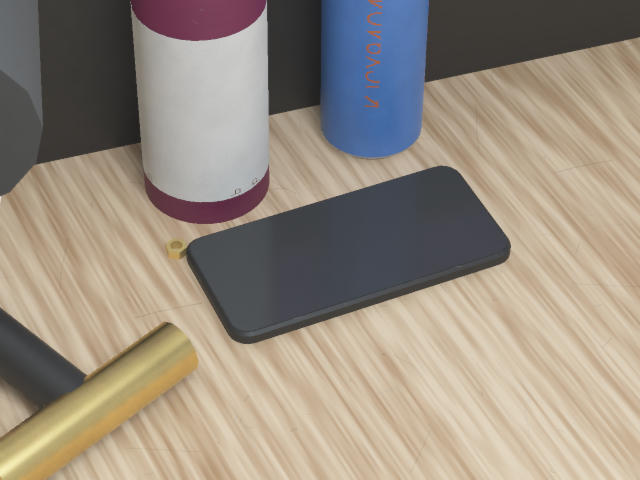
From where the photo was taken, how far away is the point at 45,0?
93.1cm

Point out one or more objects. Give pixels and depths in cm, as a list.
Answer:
- nut (174, 245): 95.3 cm

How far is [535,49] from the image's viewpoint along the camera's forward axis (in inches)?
41.65

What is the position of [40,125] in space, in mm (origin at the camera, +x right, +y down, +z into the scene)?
(-73, -30, 509)

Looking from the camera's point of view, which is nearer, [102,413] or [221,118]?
[102,413]

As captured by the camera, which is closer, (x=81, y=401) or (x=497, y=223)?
(x=81, y=401)

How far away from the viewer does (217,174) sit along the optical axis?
3.101 ft

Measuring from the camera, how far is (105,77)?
38.36 inches

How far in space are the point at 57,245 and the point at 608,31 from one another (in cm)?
33.0

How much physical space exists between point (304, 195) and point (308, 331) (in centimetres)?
9.4

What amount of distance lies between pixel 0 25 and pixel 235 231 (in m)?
0.448

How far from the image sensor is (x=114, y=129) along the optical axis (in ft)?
3.279

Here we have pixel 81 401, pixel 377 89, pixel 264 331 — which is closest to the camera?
pixel 81 401

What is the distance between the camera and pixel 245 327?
35.64 inches

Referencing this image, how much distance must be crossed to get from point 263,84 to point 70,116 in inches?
4.45

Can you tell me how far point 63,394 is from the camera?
85.3cm

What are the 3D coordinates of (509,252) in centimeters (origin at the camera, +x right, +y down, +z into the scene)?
(9.3, 0.6, 94.8)

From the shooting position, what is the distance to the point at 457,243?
947 millimetres
